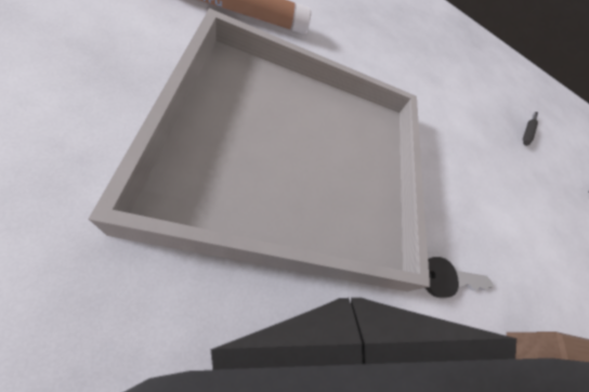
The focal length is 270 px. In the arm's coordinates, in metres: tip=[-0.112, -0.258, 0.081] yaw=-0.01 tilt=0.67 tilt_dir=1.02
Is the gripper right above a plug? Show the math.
Plug: pixel (531, 130)
Where the gripper would land if lowered straight down: (344, 314)
Offset right in the image ≈ 0.163 m
Offset up in the image ≈ 0.132 m
Image right, in the arm's axes = (cos(yaw), sin(yaw)) = (cos(-0.01), sin(-0.01)) = (1.000, -0.010)
Image up, in the arm's axes = (-sin(yaw), cos(yaw)) = (0.010, 1.000)
Move = offset right × image right + offset up × image up = 0.163 × (1.000, -0.010) + 0.132 × (0.010, 1.000) = (0.164, 0.130) m
Target = tip + move = (-0.112, -0.258) + (0.164, 0.130) = (0.052, -0.128) m
Distance to move = √(0.164² + 0.130²) = 0.209 m
Lined up (within 0.02 m)? 0.209 ≥ 0.02, so no
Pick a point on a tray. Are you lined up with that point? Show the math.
Tray: pixel (275, 164)
Where the gripper would land if lowered straight down: (344, 314)
Offset right in the image ≈ -0.032 m
Offset up in the image ≈ 0.063 m
Image right, in the arm's axes = (cos(yaw), sin(yaw)) = (cos(-0.01), sin(-0.01)) = (1.000, -0.010)
Image up, in the arm's axes = (-sin(yaw), cos(yaw)) = (0.010, 1.000)
Move = offset right × image right + offset up × image up = -0.032 × (1.000, -0.010) + 0.063 × (0.010, 1.000) = (-0.031, 0.063) m
Target = tip + move = (-0.112, -0.258) + (-0.031, 0.063) = (-0.143, -0.195) m
Distance to move = √((-0.031)² + 0.063²) = 0.070 m
Lined up (within 0.02 m)? 0.070 ≥ 0.02, so no
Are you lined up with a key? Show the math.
Key: pixel (452, 278)
Where the gripper would land if lowered straight down: (344, 314)
Offset right in the image ≈ 0.055 m
Offset up in the image ≈ 0.016 m
Image right, in the arm's axes = (cos(yaw), sin(yaw)) = (cos(-0.01), sin(-0.01)) = (1.000, -0.010)
Image up, in the arm's axes = (-sin(yaw), cos(yaw)) = (0.010, 1.000)
Move = offset right × image right + offset up × image up = 0.055 × (1.000, -0.010) + 0.016 × (0.010, 1.000) = (0.055, 0.015) m
Target = tip + move = (-0.112, -0.258) + (0.055, 0.015) = (-0.057, -0.243) m
Distance to move = √(0.055² + 0.015²) = 0.057 m
Lined up (within 0.02 m)? 0.057 ≥ 0.02, so no
